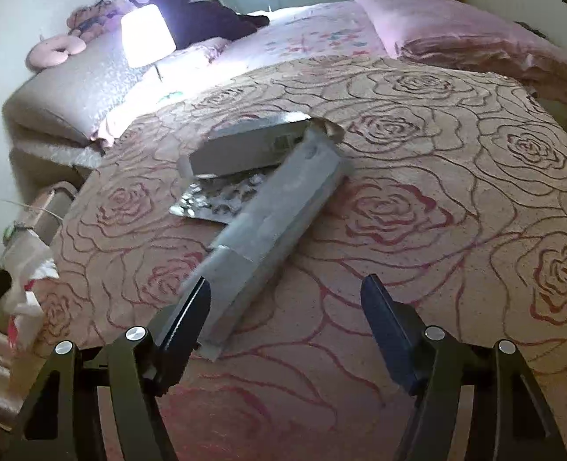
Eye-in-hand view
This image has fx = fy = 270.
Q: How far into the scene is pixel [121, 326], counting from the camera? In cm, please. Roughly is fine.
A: approximately 15 cm
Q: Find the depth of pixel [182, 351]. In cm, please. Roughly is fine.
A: approximately 8 cm
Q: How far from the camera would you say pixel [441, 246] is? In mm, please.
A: approximately 139 mm
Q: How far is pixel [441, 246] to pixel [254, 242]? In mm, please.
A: approximately 108 mm
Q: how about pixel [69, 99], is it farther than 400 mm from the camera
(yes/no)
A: yes
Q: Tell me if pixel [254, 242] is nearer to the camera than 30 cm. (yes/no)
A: yes
